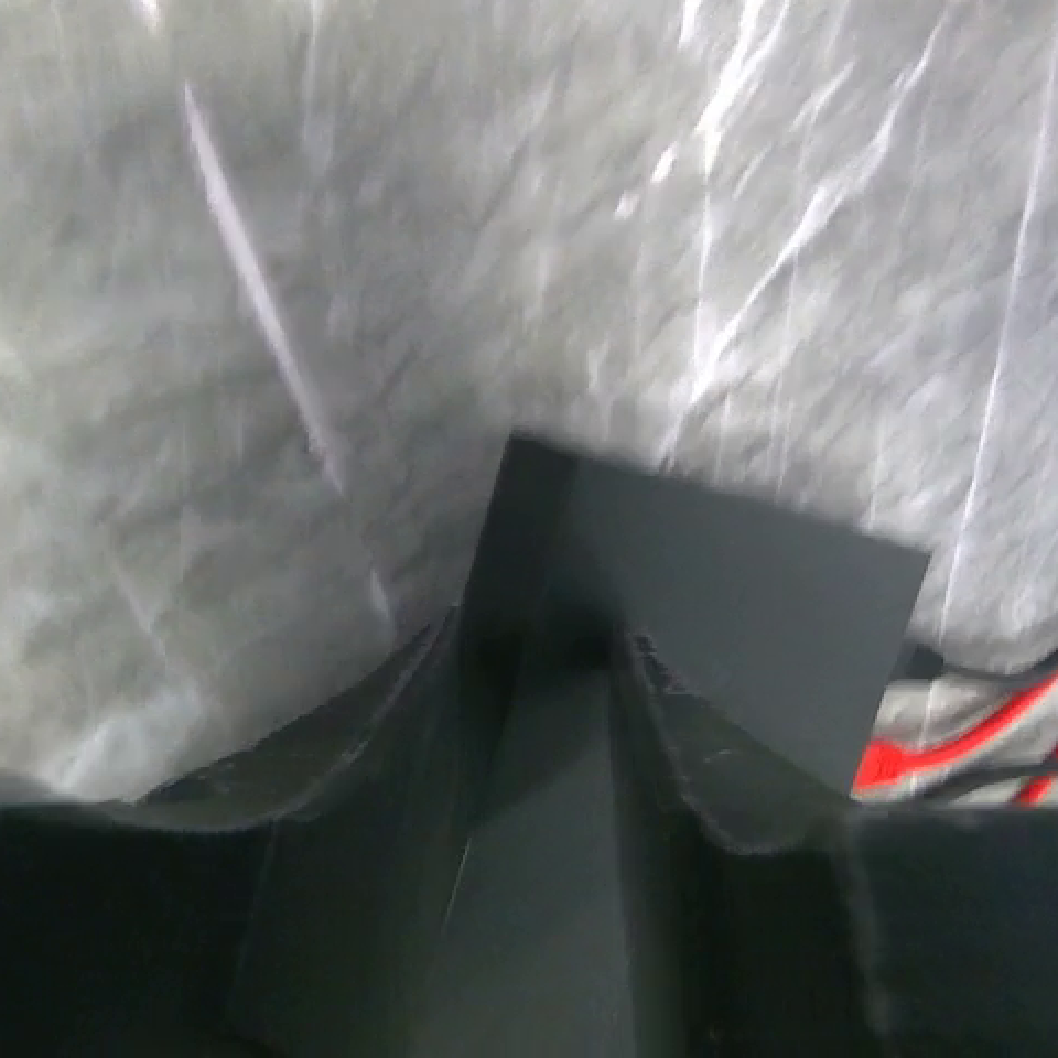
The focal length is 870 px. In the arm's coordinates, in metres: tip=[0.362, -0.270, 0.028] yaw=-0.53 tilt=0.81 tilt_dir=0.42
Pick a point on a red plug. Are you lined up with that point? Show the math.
Red plug: pixel (893, 761)
Spot straight below the gripper: (533, 636)
Offset right in the picture ≈ 0.121 m
Offset up in the picture ≈ -0.064 m
Picture right, in the arm's axes = (cos(yaw), sin(yaw)) = (cos(-0.53), sin(-0.53)) = (0.863, -0.506)
Picture up, in the arm's axes = (-sin(yaw), cos(yaw)) = (0.506, 0.863)
Move = offset right × picture right + offset up × picture up = 0.121 × (0.863, -0.506) + (-0.064) × (0.506, 0.863) = (0.072, -0.116) m
Goal = tip + move = (0.362, -0.270) + (0.072, -0.116) = (0.434, -0.386) m
Length of the move = √(0.072² + (-0.116)²) = 0.137 m
Lined up (within 0.02 m)? 0.137 ≥ 0.02, so no
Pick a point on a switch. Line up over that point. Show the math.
Switch: pixel (748, 594)
Spot straight below the gripper: (533, 636)
Offset right in the picture ≈ 0.048 m
Offset up in the picture ≈ 0.001 m
Picture right, in the arm's axes = (cos(yaw), sin(yaw)) = (cos(-0.53), sin(-0.53)) = (0.863, -0.506)
Picture up, in the arm's axes = (-sin(yaw), cos(yaw)) = (0.506, 0.863)
Move = offset right × picture right + offset up × picture up = 0.048 × (0.863, -0.506) + 0.001 × (0.506, 0.863) = (0.042, -0.023) m
Goal = tip + move = (0.362, -0.270) + (0.042, -0.023) = (0.404, -0.293) m
Length of the move = √(0.042² + (-0.023)²) = 0.048 m
Lined up before moving (within 0.02 m)? 0.048 ≥ 0.02, so no
